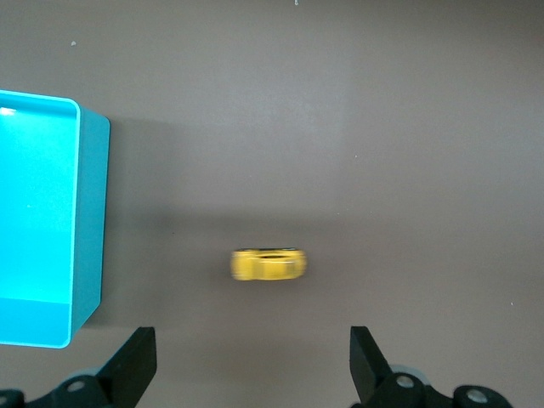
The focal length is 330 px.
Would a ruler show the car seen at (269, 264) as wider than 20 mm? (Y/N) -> Y
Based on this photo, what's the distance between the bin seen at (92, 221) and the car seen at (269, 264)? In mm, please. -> ~255 mm
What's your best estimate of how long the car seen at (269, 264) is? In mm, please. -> ~120 mm
